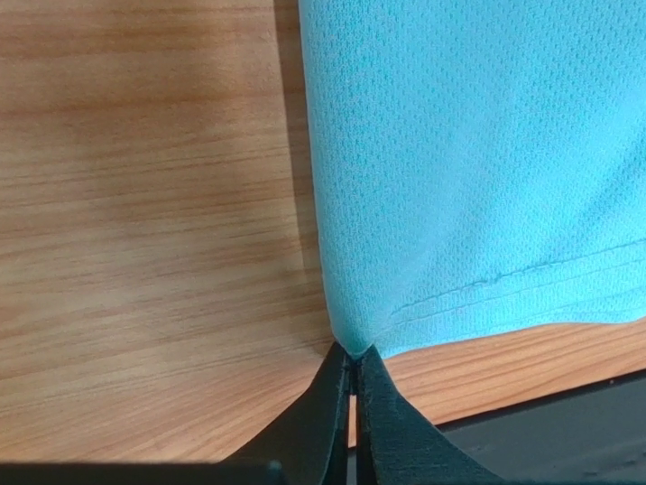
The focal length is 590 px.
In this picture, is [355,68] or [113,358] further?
[113,358]

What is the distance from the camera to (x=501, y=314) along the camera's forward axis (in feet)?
0.496

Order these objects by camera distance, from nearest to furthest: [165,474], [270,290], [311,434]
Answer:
[165,474]
[311,434]
[270,290]

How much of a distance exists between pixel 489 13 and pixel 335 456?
0.077 metres

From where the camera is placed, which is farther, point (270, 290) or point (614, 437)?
point (614, 437)

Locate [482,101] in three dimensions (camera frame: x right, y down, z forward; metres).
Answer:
(0.030, -0.027, 0.111)

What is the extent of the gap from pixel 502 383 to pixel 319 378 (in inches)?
3.47

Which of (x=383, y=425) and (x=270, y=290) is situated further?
(x=270, y=290)

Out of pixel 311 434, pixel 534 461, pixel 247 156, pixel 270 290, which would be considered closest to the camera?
pixel 311 434

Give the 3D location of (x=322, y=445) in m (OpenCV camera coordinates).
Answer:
(0.000, 0.029, 0.081)

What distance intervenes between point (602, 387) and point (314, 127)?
0.153 meters

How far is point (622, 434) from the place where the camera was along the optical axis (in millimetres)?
221

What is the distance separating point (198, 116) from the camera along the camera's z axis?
0.334 ft

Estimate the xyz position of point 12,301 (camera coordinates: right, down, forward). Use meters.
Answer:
(-0.060, 0.011, 0.116)

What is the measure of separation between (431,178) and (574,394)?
0.121m

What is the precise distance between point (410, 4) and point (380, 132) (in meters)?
0.022

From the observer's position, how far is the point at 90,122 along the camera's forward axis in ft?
0.322

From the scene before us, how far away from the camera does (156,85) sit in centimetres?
9.7

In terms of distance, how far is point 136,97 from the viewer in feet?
0.321

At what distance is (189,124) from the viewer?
102mm

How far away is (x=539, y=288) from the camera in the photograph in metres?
0.149

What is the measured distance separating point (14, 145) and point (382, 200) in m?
0.065

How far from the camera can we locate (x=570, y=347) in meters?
0.177
